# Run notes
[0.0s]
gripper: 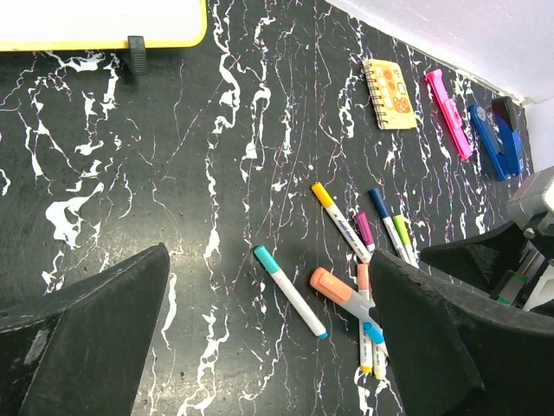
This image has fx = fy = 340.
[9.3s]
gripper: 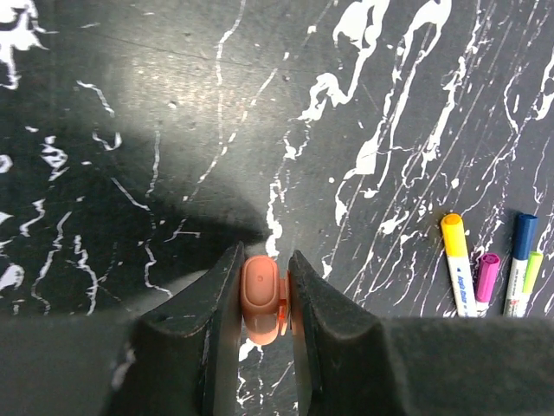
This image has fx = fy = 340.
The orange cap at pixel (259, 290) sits 12.1 cm from the camera.
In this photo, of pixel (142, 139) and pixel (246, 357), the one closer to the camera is pixel (142, 139).
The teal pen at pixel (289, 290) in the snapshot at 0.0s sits 35.0 cm from the camera.
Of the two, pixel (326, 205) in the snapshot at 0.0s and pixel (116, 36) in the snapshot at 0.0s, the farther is pixel (326, 205) in the snapshot at 0.0s.
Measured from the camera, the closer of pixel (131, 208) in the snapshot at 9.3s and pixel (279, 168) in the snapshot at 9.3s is pixel (131, 208) in the snapshot at 9.3s.
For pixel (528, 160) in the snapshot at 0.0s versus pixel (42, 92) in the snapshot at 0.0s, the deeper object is pixel (528, 160) in the snapshot at 0.0s.
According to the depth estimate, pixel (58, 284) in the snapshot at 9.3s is 12.2 cm from the camera.
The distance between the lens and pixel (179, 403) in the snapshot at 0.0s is 28.6 cm.
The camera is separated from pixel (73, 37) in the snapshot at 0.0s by 26.5 cm.
